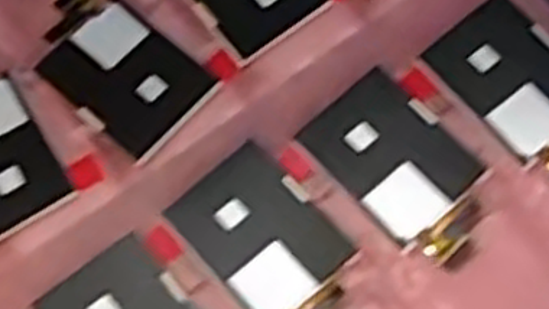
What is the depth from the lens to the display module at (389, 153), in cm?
28.8
